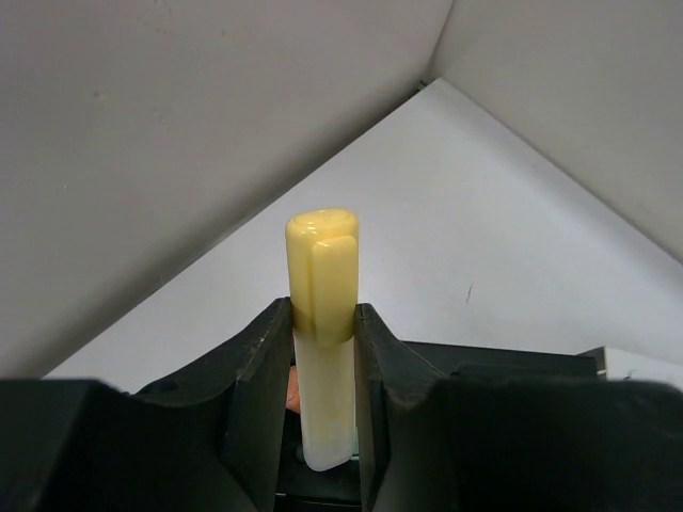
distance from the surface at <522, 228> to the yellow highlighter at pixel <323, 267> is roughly 35.3 centimetres
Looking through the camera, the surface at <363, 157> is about 44.1 centimetres away.
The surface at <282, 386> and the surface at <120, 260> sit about 26.6 centimetres from each other.
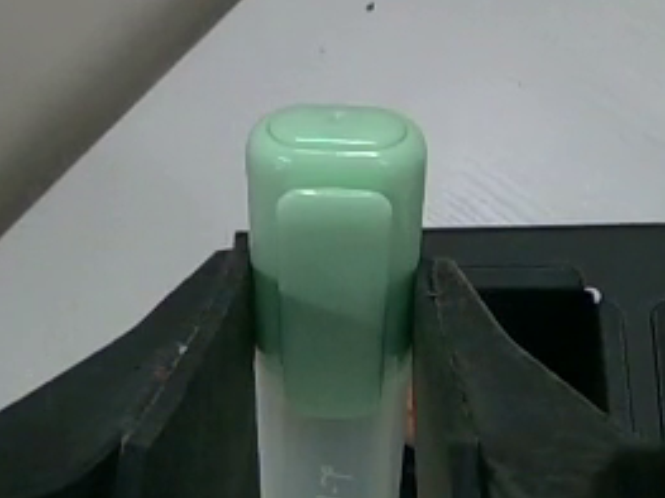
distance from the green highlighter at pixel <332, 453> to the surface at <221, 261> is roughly 3.5 centimetres
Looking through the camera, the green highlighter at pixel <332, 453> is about 15.2 centimetres away.
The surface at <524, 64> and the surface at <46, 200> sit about 19.8 centimetres from each other.
